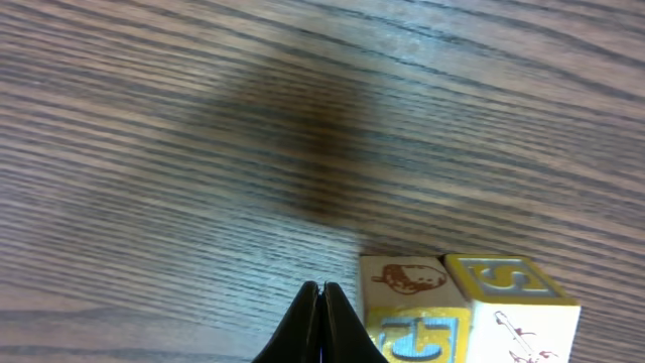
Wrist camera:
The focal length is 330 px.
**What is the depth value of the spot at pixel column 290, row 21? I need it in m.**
Approximately 0.102 metres.

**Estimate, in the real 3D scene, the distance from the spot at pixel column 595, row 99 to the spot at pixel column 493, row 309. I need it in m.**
~0.075 metres

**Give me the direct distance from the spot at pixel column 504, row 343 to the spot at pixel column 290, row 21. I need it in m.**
Just about 0.115 metres.

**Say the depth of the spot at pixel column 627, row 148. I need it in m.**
0.107 metres or so.

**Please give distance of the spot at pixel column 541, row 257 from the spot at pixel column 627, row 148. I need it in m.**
roughly 0.045 metres

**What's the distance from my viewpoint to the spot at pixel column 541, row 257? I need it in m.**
0.118 metres or so.

